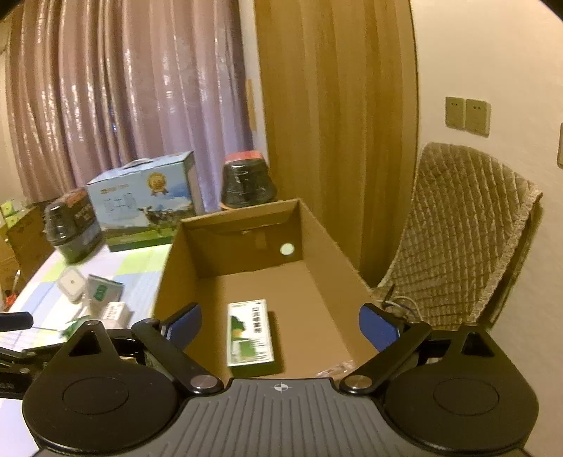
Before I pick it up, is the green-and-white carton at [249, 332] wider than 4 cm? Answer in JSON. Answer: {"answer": true}
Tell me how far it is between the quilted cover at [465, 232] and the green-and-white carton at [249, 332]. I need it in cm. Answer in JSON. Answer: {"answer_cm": 55.8}
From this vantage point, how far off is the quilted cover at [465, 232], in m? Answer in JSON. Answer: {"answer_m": 0.538}
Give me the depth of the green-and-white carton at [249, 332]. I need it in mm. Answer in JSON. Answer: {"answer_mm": 333}
